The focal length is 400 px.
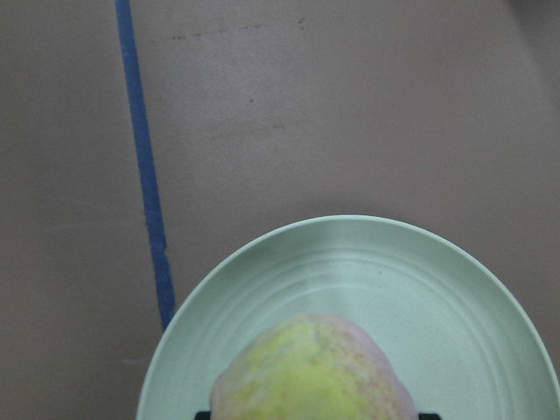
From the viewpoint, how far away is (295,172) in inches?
10.65

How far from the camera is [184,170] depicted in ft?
0.868

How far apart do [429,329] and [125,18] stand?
29.3 cm

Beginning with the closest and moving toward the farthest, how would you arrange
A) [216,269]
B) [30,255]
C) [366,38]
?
1. [216,269]
2. [30,255]
3. [366,38]

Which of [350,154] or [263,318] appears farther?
[350,154]

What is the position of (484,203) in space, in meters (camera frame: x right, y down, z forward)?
(0.139, -0.004, 0.276)

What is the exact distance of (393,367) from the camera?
0.238m

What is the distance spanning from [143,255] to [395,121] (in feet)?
0.632

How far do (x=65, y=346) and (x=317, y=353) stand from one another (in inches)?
5.73

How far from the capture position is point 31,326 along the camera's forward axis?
234 millimetres

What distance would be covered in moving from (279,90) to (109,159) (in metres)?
0.123

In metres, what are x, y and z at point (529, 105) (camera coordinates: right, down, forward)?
(0.184, -0.076, 0.298)

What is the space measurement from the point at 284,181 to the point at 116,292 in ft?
0.409

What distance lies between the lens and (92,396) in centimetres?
22.8

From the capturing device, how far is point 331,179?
0.271m

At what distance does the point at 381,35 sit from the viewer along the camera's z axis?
0.302 metres

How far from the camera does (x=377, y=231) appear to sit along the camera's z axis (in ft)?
0.788

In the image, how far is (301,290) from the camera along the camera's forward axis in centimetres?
24.2

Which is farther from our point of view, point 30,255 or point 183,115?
point 183,115

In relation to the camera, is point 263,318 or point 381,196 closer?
point 263,318

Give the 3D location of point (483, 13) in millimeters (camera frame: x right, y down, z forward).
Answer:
(158, -152, 315)

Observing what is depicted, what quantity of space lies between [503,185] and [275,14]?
0.205 m

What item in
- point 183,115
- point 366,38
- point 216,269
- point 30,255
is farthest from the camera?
point 366,38
